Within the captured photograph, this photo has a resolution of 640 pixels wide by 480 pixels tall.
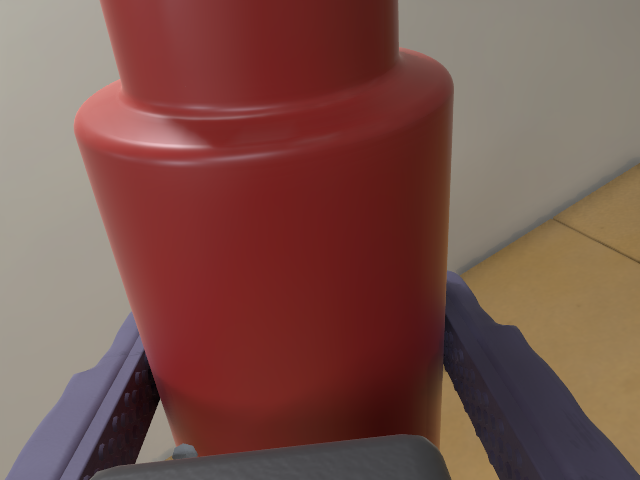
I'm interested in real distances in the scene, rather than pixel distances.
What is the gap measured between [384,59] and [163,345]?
0.069 metres

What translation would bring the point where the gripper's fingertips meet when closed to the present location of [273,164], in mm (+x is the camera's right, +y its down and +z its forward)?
(0, -33, -85)

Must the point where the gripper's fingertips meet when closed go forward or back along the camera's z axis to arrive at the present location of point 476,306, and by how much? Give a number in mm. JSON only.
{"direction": "back", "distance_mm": 26}

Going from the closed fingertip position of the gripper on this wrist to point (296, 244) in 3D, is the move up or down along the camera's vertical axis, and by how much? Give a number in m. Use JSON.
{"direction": "up", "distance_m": 0.021}

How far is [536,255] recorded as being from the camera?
590mm

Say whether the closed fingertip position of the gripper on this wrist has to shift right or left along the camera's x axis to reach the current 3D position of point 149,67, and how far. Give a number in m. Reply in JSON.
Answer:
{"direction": "left", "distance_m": 0.021}

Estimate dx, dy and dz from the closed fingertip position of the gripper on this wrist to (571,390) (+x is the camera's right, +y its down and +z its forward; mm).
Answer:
(209, 100, 280)

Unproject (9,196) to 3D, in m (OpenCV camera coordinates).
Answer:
(-0.252, -0.035, 0.450)

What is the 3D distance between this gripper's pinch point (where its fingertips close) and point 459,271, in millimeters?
492

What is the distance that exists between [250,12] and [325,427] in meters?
0.079

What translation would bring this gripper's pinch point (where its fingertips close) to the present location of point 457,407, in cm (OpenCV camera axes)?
(12.6, 12.4, 31.4)

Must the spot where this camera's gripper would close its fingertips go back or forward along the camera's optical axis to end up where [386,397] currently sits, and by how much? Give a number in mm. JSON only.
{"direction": "back", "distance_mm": 51}

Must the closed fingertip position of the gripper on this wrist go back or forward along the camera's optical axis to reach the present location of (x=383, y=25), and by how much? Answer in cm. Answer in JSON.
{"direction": "back", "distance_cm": 7.3}

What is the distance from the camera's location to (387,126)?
88mm

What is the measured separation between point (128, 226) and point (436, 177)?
56mm

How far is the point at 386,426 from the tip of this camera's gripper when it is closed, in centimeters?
5.5

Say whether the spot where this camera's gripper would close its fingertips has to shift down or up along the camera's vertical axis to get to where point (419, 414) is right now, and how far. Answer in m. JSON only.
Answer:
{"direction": "down", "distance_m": 0.019}

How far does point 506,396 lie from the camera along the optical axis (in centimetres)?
10.4

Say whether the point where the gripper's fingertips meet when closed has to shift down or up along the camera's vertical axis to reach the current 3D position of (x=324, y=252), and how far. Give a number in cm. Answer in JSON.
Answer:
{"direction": "up", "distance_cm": 1.9}

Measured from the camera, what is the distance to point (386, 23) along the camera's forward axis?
0.095 metres
